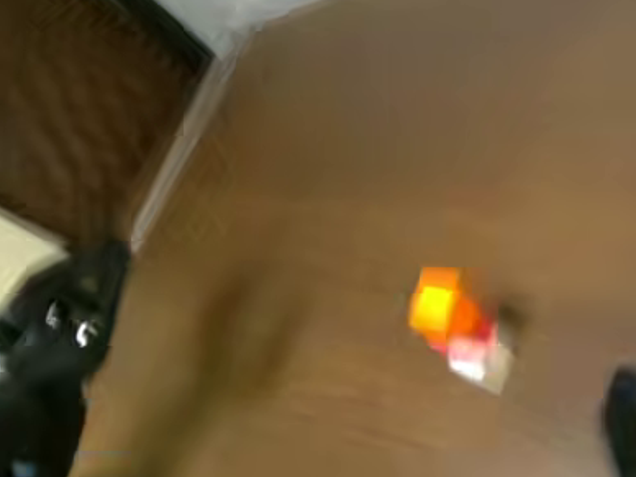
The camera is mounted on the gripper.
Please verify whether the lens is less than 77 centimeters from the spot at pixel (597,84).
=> yes
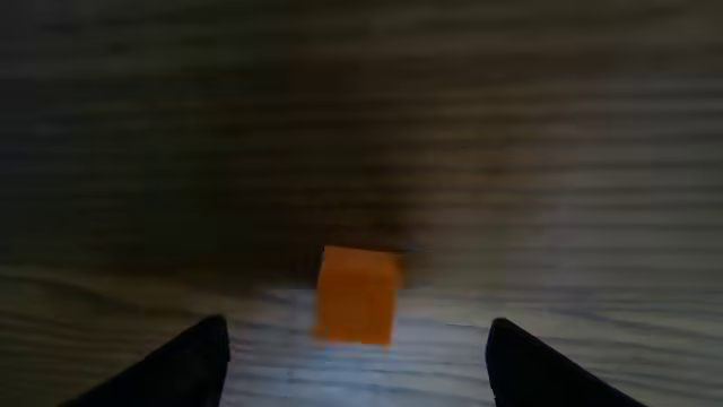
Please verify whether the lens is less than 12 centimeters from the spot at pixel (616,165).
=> no
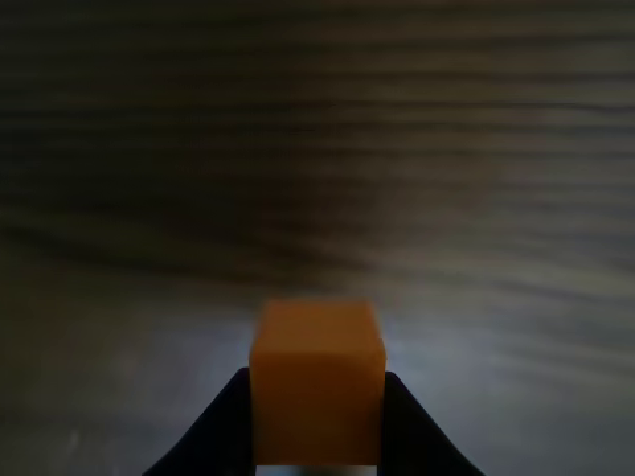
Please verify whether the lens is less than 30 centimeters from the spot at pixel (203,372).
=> yes
